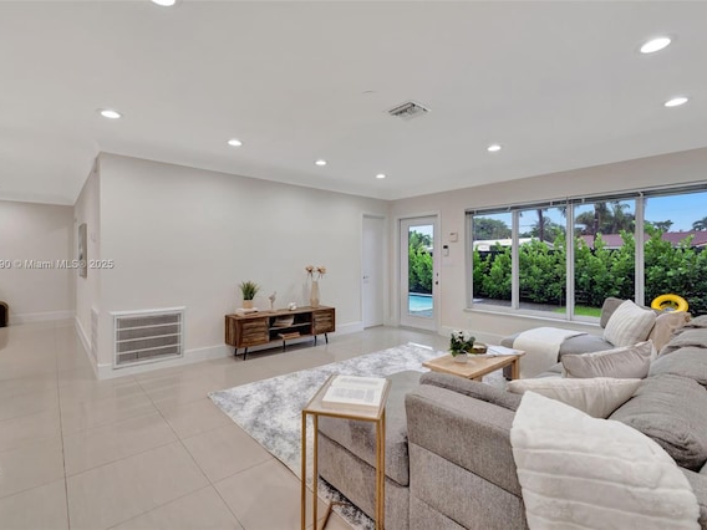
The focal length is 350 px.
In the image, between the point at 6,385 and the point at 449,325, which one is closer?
the point at 6,385

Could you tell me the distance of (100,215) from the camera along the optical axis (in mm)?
3811

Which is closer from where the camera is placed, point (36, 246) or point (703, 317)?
point (703, 317)

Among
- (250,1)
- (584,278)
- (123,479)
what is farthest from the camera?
(584,278)

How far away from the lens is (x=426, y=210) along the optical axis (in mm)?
6243

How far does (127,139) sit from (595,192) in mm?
5423

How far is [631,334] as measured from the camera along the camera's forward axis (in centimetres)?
313

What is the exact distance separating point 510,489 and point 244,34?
8.22 feet

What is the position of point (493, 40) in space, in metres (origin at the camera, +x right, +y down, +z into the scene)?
(0.82, -1.32, 2.08)

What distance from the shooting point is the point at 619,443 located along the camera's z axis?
972mm

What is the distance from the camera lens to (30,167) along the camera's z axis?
16.0 ft

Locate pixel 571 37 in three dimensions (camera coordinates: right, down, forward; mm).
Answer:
(1270, -1321, 2060)

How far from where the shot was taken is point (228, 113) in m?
3.08

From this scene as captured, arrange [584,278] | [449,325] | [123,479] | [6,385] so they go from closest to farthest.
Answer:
[123,479] < [6,385] < [584,278] < [449,325]

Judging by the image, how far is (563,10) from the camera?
183cm

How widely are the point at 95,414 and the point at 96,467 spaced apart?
918 millimetres

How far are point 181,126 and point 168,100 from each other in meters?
0.57

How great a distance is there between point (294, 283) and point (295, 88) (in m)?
3.29

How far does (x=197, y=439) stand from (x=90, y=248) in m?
3.59

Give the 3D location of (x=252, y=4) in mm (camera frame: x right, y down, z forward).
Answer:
(-514, -1319, 1784)

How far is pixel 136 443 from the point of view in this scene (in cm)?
253

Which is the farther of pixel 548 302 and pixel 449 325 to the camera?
pixel 449 325

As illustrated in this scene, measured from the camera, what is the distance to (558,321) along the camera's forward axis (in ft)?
15.7
